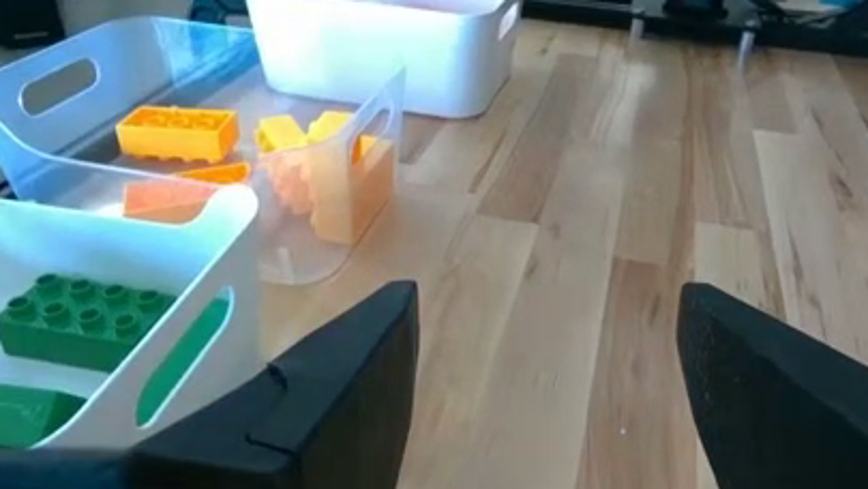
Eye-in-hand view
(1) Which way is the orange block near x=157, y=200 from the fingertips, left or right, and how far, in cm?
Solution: Left: 17 cm.
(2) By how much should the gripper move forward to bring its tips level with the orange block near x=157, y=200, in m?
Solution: Roughly 0.21 m.
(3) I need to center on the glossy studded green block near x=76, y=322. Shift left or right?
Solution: Left.
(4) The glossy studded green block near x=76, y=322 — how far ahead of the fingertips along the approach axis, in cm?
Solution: Roughly 15 cm.
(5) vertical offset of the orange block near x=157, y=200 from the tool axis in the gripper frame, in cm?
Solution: Down: 6 cm.
